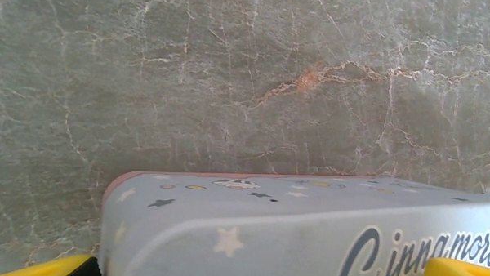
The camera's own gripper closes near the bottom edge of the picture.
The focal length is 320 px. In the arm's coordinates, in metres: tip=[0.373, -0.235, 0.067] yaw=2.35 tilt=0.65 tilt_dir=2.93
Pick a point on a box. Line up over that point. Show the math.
Box: at (269, 267)
Where the gripper would land: (261, 272)
Gap right in the image ~ -0.012 m (as if seen from straight overhead; perspective puts the point's pixel right of the landing spot)
Gap up in the image ~ 0.015 m
Image right, in the arm's axes = (cos(yaw), sin(yaw)) = (cos(2.35), sin(2.35)) = (-0.703, 0.711)
Image up, in the arm's axes = (-sin(yaw), cos(yaw)) = (-0.711, -0.703)
Move = gap right * image right + gap up * image up = -0.012 * (-0.703, 0.711) + 0.015 * (-0.711, -0.703) = (-0.002, -0.019) m
Goal = tip + move = (0.373, -0.235) + (-0.002, -0.019) = (0.371, -0.254) m
Length of the move = sqrt((-0.002)**2 + (-0.019)**2) = 0.019 m
Already lined up (within 0.02 m)? 0.019 < 0.02, so yes
